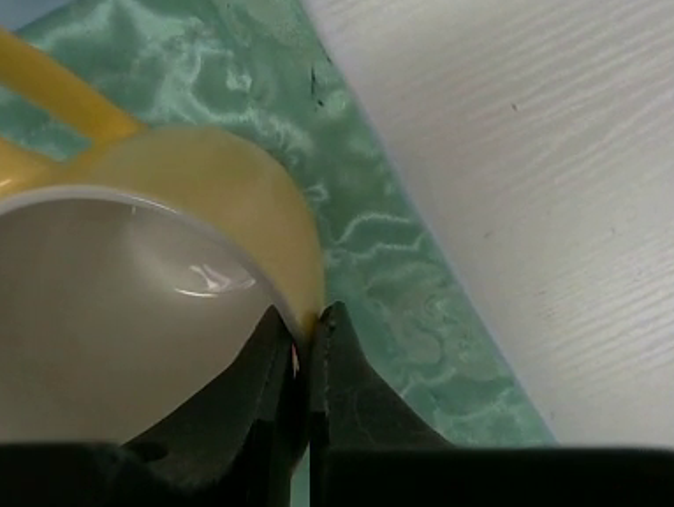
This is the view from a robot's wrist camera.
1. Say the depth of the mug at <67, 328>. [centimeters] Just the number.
17.6
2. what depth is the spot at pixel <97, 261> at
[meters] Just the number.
0.187
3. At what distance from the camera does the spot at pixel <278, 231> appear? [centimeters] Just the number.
15.6
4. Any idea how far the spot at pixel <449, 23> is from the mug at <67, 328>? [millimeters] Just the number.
142
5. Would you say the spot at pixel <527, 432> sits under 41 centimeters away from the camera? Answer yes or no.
yes
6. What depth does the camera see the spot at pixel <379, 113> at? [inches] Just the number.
8.8
